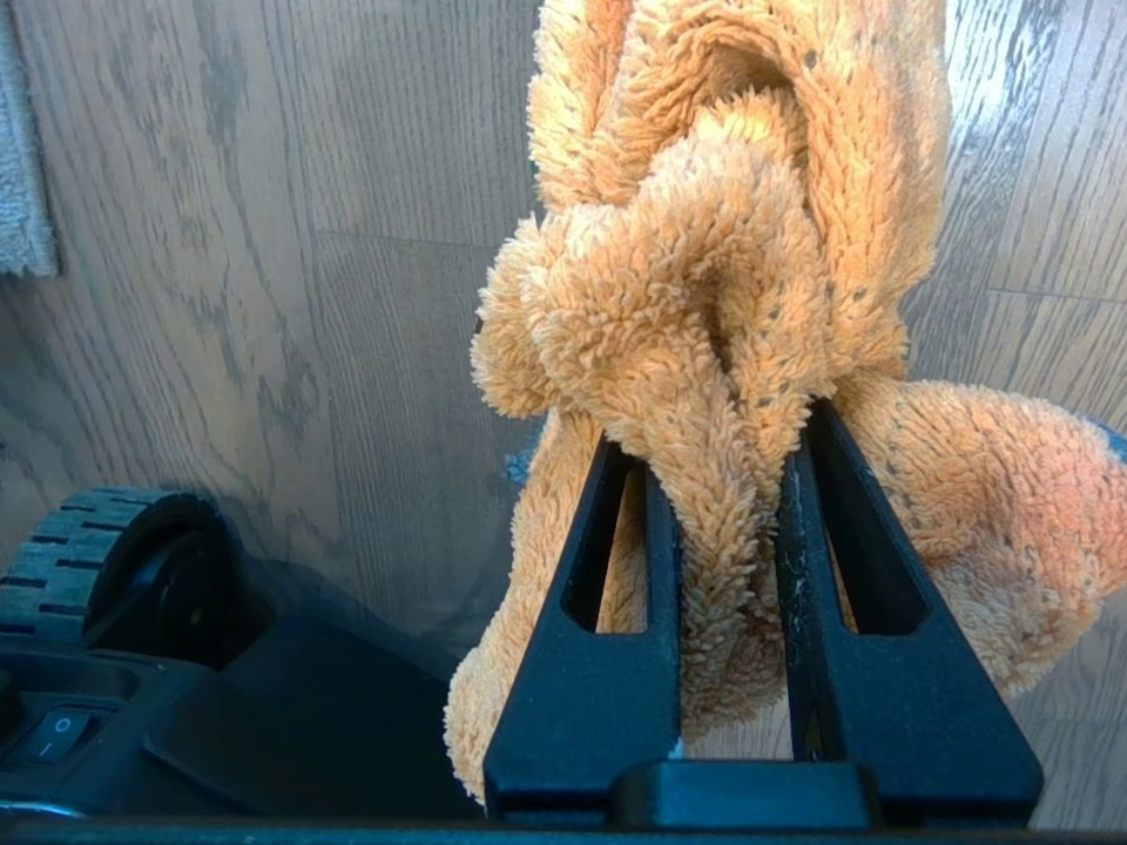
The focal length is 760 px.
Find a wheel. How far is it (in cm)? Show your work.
Location: (88, 547)
Edges: (55, 512), (125, 595)
Span in the image = sqrt((125 - 55)**2 + (595 - 512)**2) = 109 px
Actual span ~ 6.0 cm
Depth = focal length * actual span / span in the image = 760 * 6.0 / 109 = 41.8 cm
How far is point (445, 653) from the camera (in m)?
0.557
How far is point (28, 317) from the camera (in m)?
0.454
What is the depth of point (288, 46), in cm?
38.6
